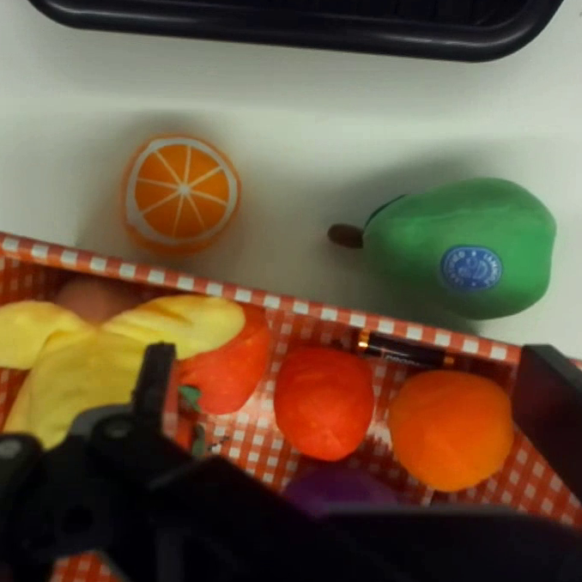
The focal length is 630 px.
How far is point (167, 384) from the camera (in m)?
0.135
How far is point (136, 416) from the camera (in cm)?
12.1
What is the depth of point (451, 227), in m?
0.268
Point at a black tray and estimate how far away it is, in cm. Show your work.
Location: (469, 18)
Opposite edges: (51, 17), (550, 17)
Apparent size = 550 - 51 = 499 px
Physical size ≈ 21.5 cm
Distance from the camera = focal length × physical size / apparent size = 630 × 21.5 / 499 = 27.1 cm
